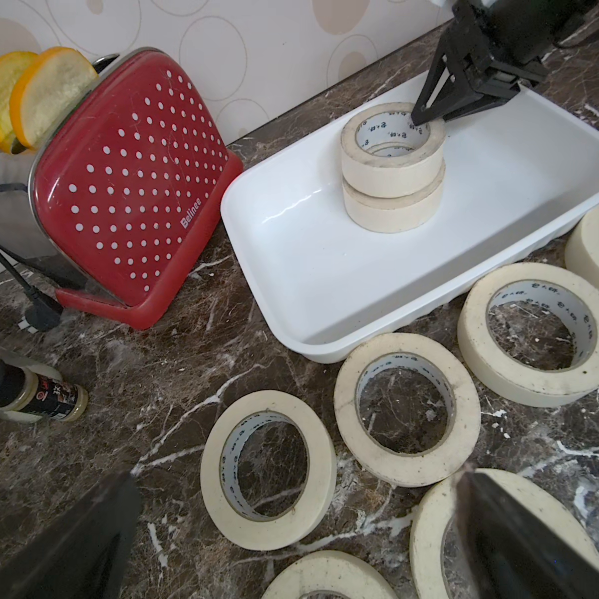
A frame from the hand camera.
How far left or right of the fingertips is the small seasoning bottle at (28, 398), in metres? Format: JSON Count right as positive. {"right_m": -0.264}
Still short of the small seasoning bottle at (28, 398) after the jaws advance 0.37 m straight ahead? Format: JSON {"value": false}
